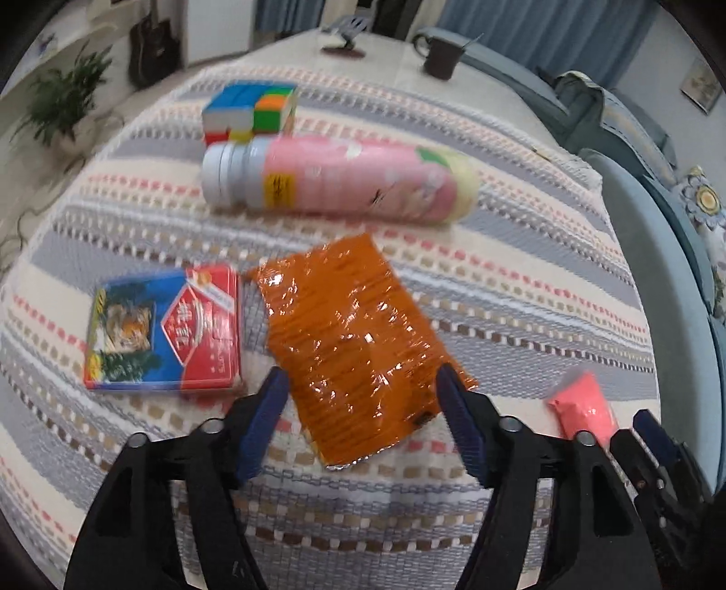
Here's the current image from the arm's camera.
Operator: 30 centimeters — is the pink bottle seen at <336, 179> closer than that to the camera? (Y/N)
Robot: Y.
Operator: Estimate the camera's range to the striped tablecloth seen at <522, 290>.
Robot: The depth is 18.5 centimeters.
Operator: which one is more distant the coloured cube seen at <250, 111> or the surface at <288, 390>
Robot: My answer is the coloured cube seen at <250, 111>.
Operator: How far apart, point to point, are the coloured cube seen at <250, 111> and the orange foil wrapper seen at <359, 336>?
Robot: Close to 14.9 centimeters.
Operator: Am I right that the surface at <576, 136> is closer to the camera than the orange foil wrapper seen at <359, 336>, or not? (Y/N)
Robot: N.
